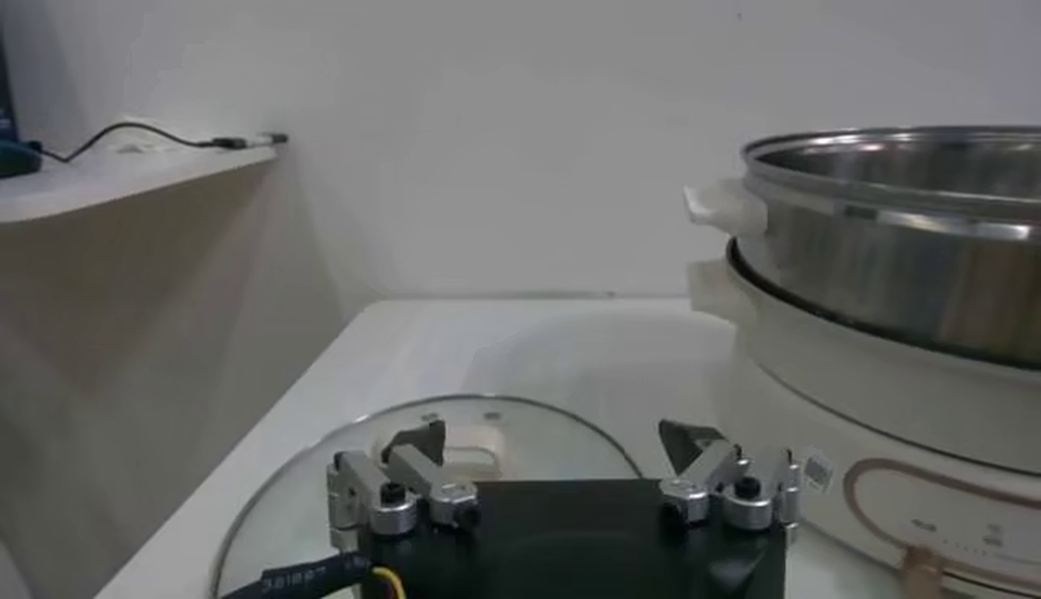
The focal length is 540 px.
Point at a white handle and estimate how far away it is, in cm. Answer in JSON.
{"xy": [724, 209], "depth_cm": 32.5}
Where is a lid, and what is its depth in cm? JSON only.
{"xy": [518, 440], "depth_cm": 42.8}
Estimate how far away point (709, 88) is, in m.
0.590
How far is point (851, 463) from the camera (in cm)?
29.3
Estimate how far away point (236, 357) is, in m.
0.802
